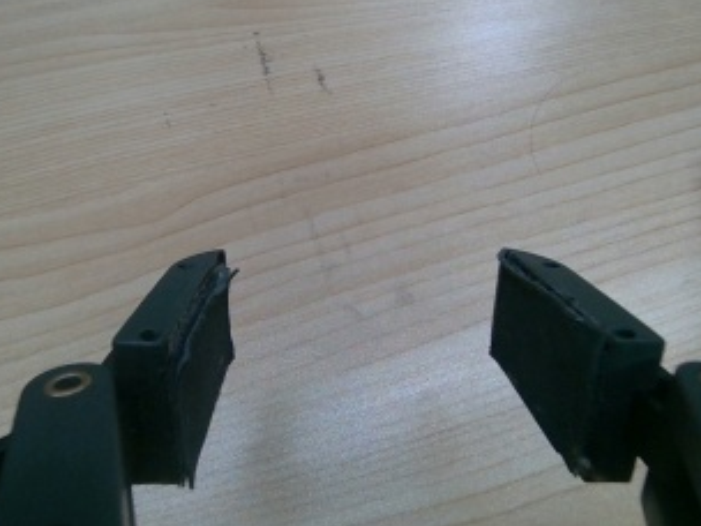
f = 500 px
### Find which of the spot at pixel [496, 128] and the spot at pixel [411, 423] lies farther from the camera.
spot at pixel [496, 128]

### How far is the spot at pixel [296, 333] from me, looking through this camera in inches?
5.9

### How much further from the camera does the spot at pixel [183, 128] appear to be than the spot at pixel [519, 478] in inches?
2.3

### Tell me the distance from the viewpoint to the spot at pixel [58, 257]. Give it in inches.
6.3

